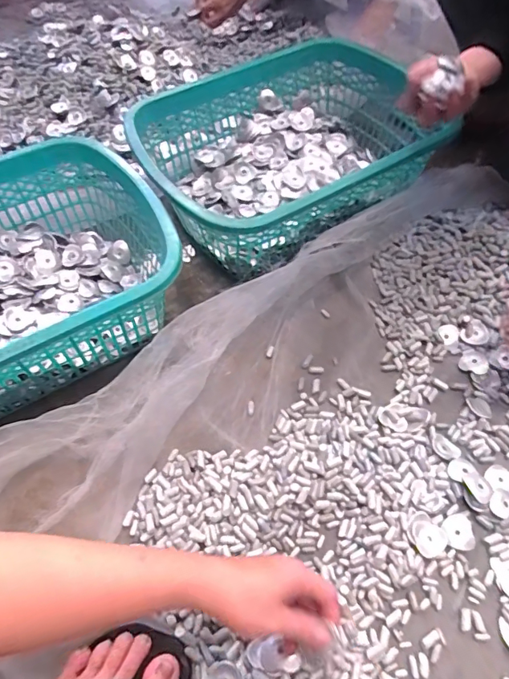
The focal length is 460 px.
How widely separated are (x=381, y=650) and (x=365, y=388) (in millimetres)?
289

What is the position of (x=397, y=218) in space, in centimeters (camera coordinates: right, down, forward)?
(22.1, -18.6, 71.6)

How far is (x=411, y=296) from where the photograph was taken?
68.0 cm

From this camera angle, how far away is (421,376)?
616 millimetres

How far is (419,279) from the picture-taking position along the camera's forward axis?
681 mm

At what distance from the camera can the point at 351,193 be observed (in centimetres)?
65.3

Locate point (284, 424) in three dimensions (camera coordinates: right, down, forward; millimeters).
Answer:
(37, 106, 576)

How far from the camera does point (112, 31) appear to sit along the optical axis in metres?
0.928

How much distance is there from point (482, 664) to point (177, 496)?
13.57 inches

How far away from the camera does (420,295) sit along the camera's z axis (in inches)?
26.54

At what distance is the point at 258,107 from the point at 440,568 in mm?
761

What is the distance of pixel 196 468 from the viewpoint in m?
0.549

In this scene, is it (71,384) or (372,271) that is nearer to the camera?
(71,384)

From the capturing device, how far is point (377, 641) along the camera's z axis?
17.86 inches

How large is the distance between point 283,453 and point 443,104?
0.454 metres

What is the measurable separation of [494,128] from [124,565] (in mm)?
938

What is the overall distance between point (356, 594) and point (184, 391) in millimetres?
292

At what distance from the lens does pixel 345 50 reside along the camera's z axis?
0.807 metres

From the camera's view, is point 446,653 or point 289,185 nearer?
point 446,653

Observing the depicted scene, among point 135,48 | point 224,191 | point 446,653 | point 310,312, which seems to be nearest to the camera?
point 446,653

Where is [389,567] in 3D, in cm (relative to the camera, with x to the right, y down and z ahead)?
(14.1, 23.6, 48.2)

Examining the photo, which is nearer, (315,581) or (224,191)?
(315,581)

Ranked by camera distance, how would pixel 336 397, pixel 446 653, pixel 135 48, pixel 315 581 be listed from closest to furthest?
pixel 315 581
pixel 446 653
pixel 336 397
pixel 135 48
